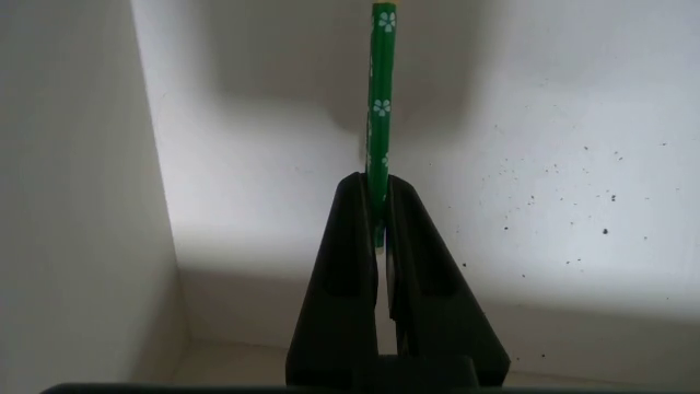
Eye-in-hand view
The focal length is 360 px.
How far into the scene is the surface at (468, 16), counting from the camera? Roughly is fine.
5 in

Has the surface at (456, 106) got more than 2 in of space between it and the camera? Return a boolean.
true

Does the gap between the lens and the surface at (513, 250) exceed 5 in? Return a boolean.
true

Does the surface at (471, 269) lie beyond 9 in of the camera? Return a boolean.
false

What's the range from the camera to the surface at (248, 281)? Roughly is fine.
7 in

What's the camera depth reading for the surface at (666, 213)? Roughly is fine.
6 in

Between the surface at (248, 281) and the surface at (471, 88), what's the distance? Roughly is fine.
5 in

